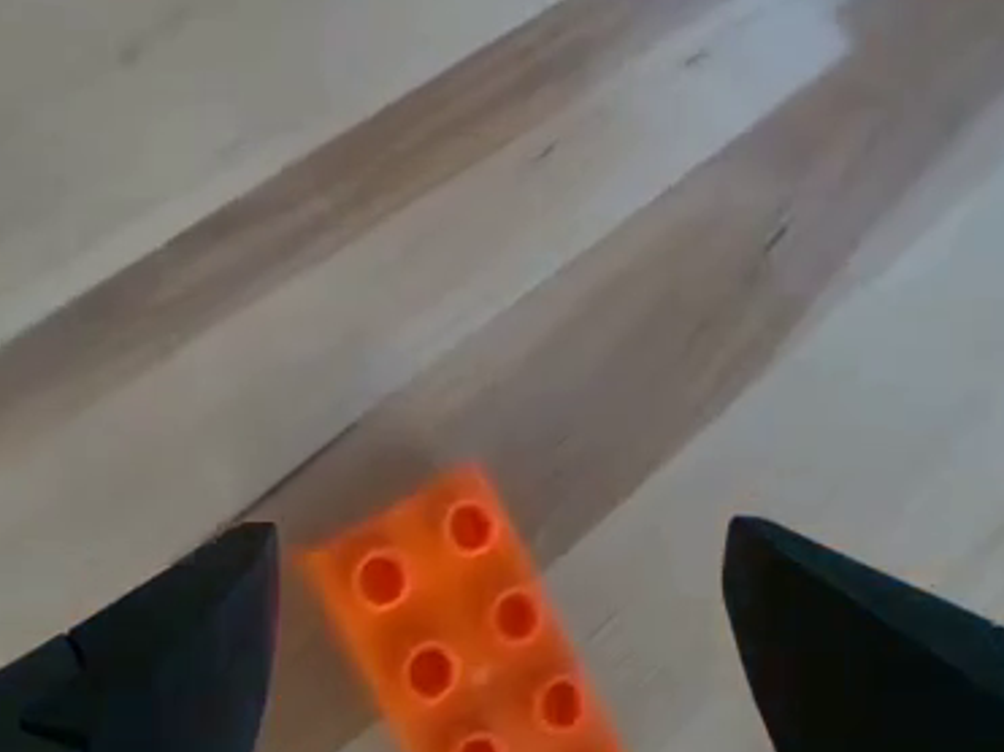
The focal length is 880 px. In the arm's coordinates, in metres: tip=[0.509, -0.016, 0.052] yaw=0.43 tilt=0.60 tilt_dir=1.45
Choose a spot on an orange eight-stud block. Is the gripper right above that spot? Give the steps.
Orange eight-stud block: pixel (426, 577)
Spot straight below the gripper: (425, 548)
Gap right in the picture ≈ 0.000 m
Gap up in the picture ≈ -0.004 m
Picture right, in the arm's axes = (cos(yaw), sin(yaw)) = (cos(0.43), sin(0.43)) = (0.909, 0.417)
Picture up, in the arm's axes = (-sin(yaw), cos(yaw)) = (-0.417, 0.909)
Move = gap right · picture right + gap up · picture up = 0.000 · (0.909, 0.417) + (-0.004) · (-0.417, 0.909) = (0.002, -0.004) m
New position = tip + move = (0.509, -0.016) + (0.002, -0.004) = (0.511, -0.020) m
Length of the move = √(0.002² + (-0.004)²) = 0.004 m
Lined up (within 0.02 m)? 0.004 < 0.02, so yes
